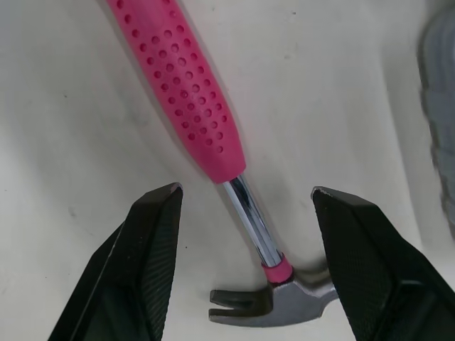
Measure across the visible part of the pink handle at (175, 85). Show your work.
Real size ≈ 2.1 cm
Opposite edges: (156, 96), (210, 68)
Size in the image = √((210 − 156)² + (96 − 68)²) = 61 px
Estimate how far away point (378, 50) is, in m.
0.099
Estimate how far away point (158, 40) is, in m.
0.087
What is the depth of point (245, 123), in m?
0.108
